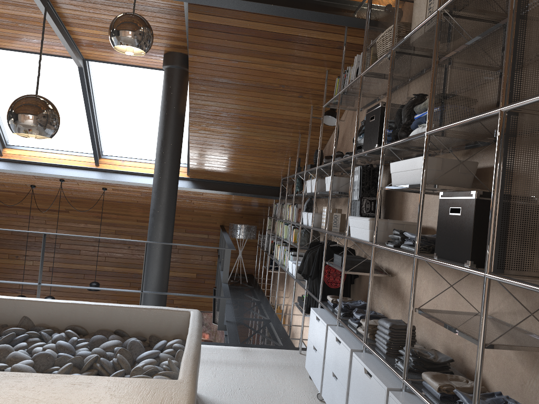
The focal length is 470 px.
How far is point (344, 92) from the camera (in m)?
4.25
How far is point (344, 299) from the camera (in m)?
3.69
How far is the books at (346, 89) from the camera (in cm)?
405.1
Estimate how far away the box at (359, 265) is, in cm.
344.7
